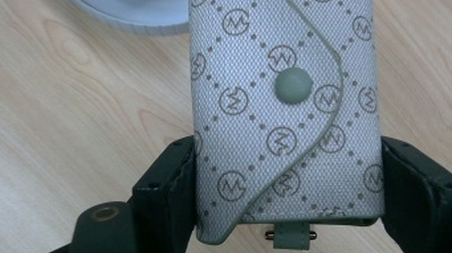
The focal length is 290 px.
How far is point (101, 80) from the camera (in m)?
0.22
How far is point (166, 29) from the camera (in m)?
0.22
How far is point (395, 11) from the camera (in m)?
0.26
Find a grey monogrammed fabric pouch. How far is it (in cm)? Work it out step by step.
Location: (288, 139)
Edge pixels: (195, 111), (376, 103)
Apparent size = √((376 - 195)² + (111 - 103)²) = 181 px
Real size ≈ 5.5 cm
Distance from the camera = focal length · real size / apparent size = 290 · 5.5 / 181 = 8.8 cm
